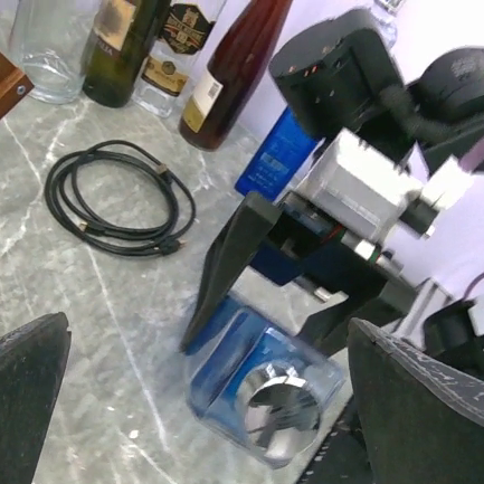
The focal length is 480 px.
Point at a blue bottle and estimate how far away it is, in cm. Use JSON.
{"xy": [285, 150], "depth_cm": 62.9}
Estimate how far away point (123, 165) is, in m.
0.607
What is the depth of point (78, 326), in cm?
44.0
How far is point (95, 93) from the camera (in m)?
0.655
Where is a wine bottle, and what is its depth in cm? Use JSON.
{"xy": [127, 22], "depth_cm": 58.1}
